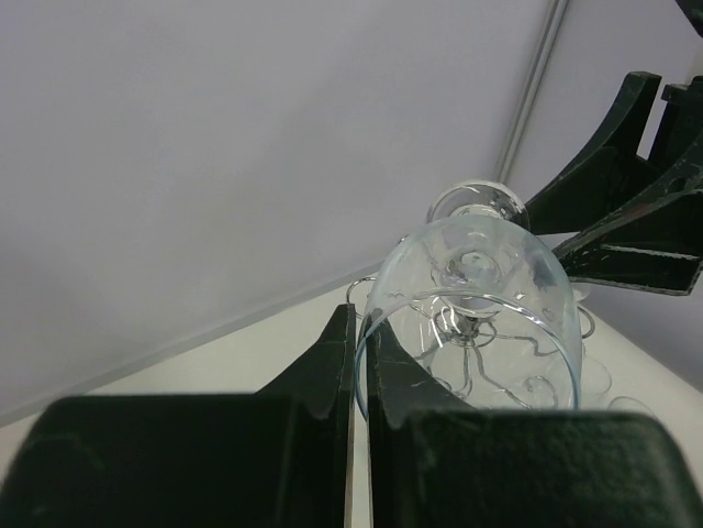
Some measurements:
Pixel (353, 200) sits 84.4 cm from the camera.
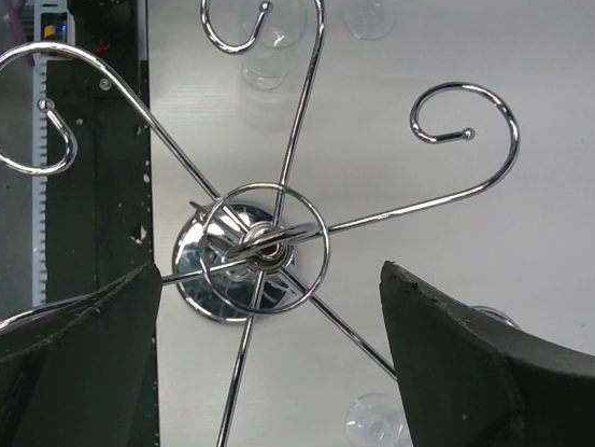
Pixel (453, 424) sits 9.0 cm from the camera.
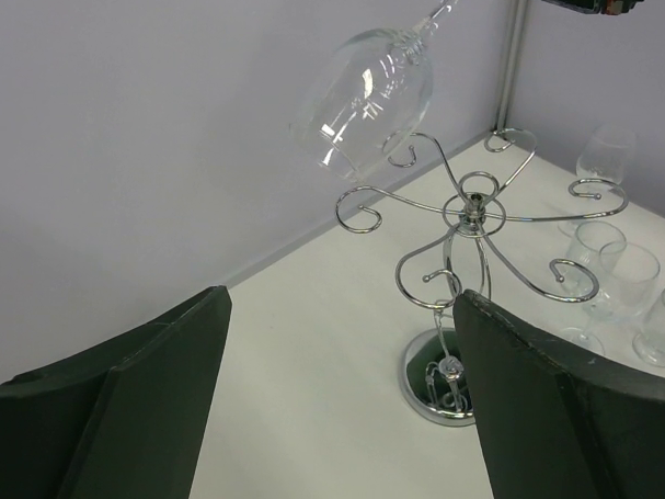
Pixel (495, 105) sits 102.3 cm from the camera.
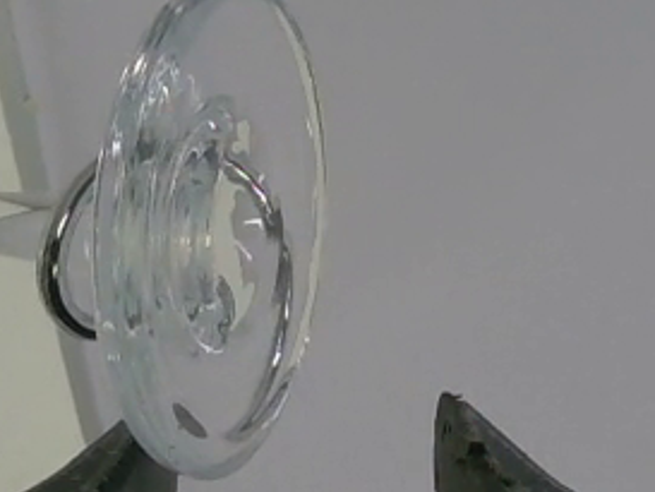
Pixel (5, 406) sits 62.3 cm from the camera.
